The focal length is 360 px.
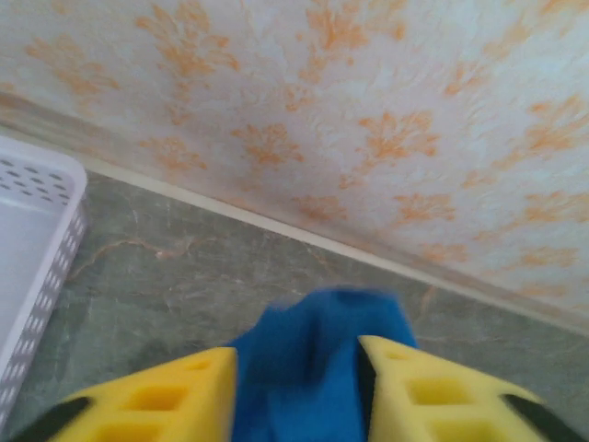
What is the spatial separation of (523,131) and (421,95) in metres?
0.07

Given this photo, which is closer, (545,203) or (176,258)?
(545,203)

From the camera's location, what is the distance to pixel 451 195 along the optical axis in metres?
0.28

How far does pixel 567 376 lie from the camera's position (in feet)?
1.41

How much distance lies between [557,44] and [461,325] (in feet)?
1.04

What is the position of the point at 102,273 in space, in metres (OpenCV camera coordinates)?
(-0.153, 0.043, 0.294)

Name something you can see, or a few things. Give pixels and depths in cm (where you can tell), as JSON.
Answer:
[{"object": "royal-blue t-shirt", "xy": [322, 318]}, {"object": "grey veined table", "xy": [185, 267], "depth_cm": 31.9}, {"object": "wall", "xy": [368, 110], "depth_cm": 22.1}, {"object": "pale perforated basket", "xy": [37, 239], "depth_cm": 28.1}]

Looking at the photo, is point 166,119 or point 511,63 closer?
point 511,63

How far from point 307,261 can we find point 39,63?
10.48 inches

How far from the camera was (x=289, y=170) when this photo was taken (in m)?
0.30

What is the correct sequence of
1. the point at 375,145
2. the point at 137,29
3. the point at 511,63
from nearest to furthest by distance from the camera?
the point at 511,63, the point at 137,29, the point at 375,145

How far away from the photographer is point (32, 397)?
0.25 metres

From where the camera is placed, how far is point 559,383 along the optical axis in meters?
0.42

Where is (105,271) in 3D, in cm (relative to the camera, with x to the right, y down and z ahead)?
(-15.2, 4.0, 29.6)

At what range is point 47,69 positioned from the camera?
24.5cm

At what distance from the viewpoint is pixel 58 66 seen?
24.1cm

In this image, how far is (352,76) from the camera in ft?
0.66

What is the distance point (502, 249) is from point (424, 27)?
253 millimetres
